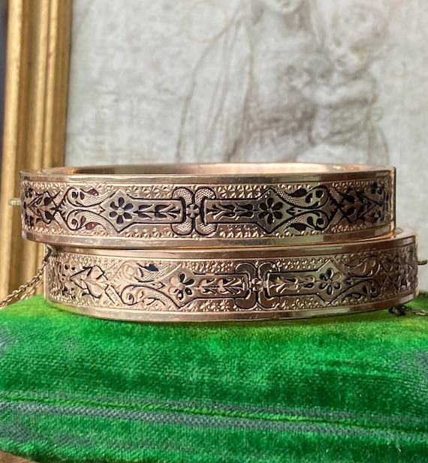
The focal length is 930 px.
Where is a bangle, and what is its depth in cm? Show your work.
Position in the image: (207, 205)
Endpoints: (24, 208), (393, 202)
Apparent span = sqrt((393 - 24)^2 + (208 - 202)^2) = 369 px
Actual span: about 6.2 cm
Depth = focal length * actual span / apparent span = 930 * 6.2 / 369 = 15.6 cm
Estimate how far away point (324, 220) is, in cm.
15.8
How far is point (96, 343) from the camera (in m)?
0.153
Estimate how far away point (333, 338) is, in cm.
15.3
